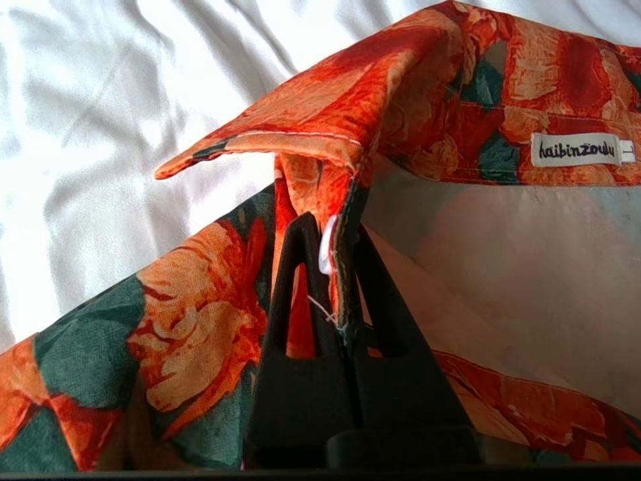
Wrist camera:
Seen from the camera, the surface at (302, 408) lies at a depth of 7.5 cm.
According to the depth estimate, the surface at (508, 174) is 20.4 cm from the camera.
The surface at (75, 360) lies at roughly 11.4 cm from the camera.
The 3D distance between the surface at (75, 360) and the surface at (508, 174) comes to 18.8 cm.
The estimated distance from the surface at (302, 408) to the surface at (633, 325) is 18.3 cm.
